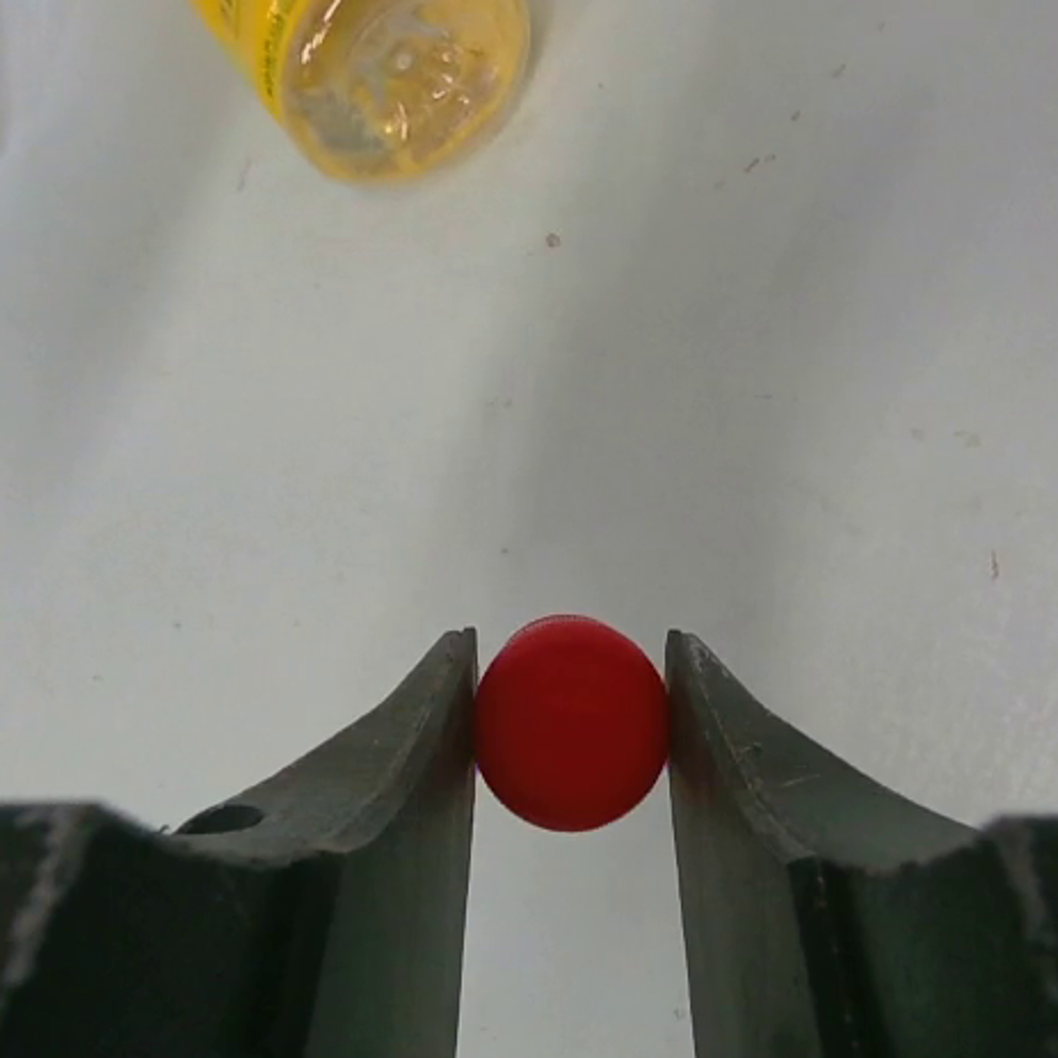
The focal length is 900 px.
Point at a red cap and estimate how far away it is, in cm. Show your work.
Position in the image: (574, 698)
Edge pixels: (572, 618), (572, 830)
Size in the image = 830 - 618 = 212 px
Real size ≈ 3.0 cm
Depth = focal length × real size / size in the image = 900 × 3.0 / 212 = 12.7 cm
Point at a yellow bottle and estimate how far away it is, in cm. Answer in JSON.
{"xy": [385, 85], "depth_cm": 21.8}
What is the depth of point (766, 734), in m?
0.10
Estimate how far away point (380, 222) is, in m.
0.26
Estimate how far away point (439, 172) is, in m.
0.26
